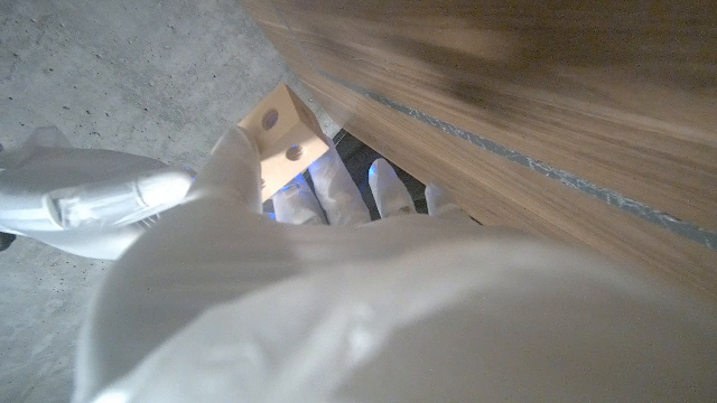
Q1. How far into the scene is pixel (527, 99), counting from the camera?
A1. 17 centimetres

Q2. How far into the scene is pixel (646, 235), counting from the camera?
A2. 18 centimetres

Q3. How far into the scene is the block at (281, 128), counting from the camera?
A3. 12 centimetres

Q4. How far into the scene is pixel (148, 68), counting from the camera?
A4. 52 centimetres

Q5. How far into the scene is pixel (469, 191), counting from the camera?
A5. 38 centimetres

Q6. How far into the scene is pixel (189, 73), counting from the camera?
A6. 56 centimetres

